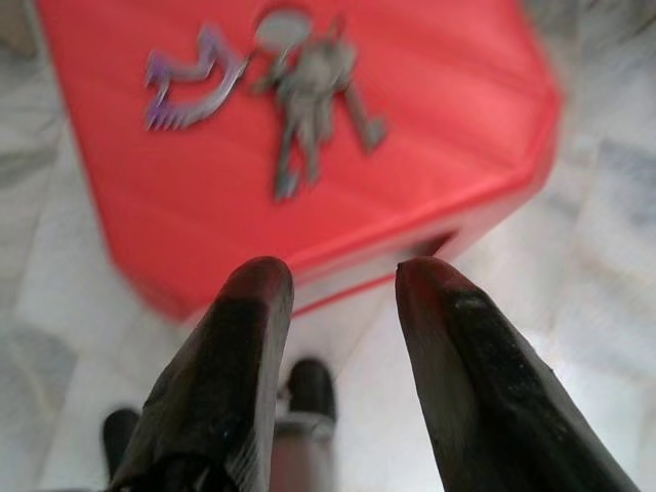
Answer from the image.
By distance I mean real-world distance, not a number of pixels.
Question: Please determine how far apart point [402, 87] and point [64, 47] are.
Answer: About 18.9 centimetres

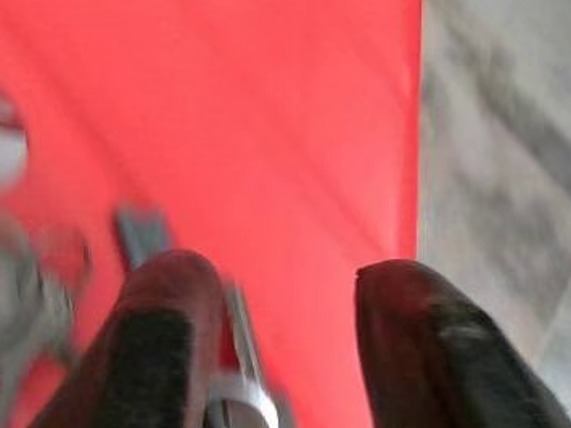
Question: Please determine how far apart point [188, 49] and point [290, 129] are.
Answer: About 3.8 centimetres

